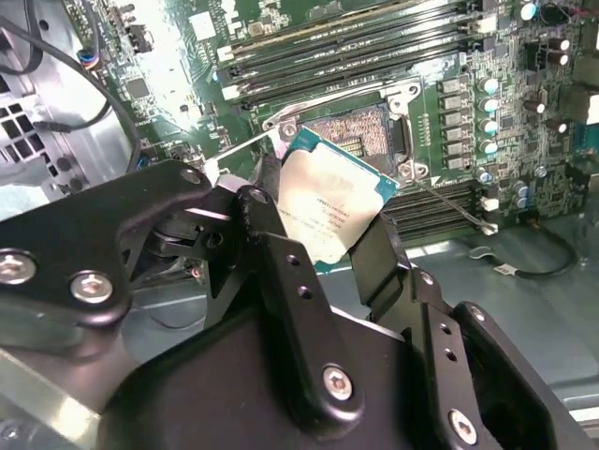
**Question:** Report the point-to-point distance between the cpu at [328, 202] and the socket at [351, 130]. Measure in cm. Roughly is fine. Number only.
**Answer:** 12

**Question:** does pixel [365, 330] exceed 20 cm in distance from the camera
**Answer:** No

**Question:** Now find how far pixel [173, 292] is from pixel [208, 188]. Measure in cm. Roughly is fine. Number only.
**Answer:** 24

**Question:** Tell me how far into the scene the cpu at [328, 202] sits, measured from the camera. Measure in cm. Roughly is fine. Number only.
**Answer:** 14

